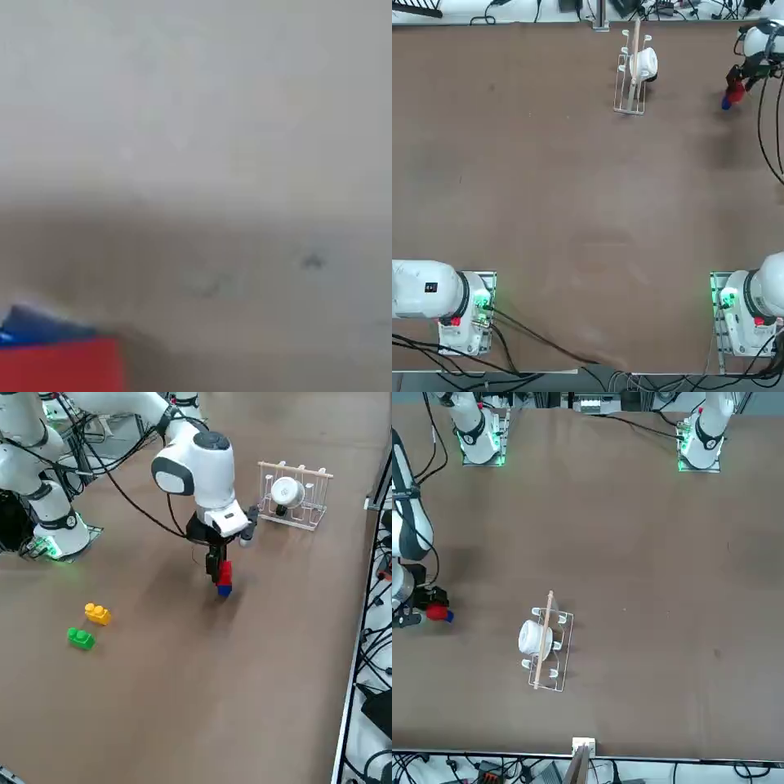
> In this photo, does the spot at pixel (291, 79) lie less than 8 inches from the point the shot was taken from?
No
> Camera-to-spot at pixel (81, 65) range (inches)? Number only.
9.6
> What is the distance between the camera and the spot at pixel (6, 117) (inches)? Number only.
9.4
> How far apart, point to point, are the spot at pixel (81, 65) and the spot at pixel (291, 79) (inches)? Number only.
2.7
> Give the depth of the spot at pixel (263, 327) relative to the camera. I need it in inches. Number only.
10.1
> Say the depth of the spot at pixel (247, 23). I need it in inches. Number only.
9.8
